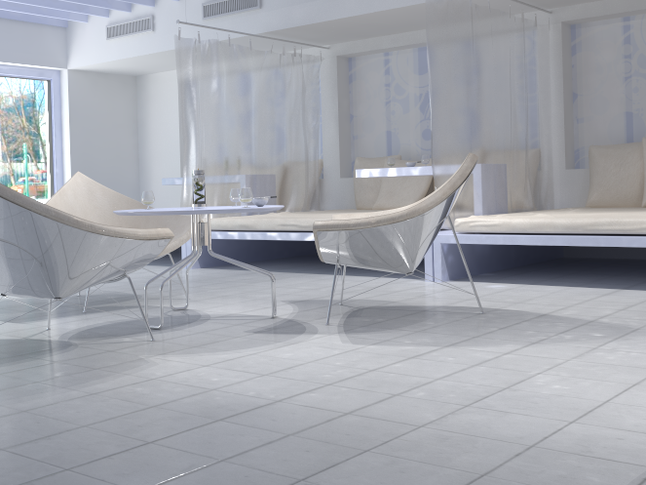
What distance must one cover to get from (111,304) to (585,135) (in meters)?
4.26

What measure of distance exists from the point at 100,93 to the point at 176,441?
8.05 meters

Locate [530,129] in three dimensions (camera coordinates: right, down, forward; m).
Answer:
(1.59, -0.87, 6.76)

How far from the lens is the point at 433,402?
2505mm

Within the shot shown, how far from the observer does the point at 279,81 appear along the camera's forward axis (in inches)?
305

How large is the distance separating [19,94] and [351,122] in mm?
4774

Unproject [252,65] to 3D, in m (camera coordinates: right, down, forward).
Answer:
(-0.61, -1.54, 7.46)

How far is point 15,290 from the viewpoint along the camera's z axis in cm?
342

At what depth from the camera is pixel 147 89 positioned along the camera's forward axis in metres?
9.91

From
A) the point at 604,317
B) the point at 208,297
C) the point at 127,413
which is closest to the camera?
the point at 127,413

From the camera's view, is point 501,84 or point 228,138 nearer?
point 501,84

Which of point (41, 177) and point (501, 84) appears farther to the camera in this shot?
point (41, 177)

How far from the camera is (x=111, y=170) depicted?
9.75 meters

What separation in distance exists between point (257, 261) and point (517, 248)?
2.23m

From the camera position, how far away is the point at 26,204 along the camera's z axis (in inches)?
123

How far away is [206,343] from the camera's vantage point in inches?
138

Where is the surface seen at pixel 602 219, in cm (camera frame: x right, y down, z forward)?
(154, -13, 493)

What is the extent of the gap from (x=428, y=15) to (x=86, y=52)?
4.81m

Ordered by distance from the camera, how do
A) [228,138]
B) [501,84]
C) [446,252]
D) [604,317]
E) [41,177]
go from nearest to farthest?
[604,317], [446,252], [501,84], [228,138], [41,177]

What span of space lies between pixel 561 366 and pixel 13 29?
742 cm

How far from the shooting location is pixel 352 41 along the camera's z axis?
819 cm

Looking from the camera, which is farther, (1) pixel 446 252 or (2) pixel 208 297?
(1) pixel 446 252

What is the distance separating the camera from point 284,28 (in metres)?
7.40
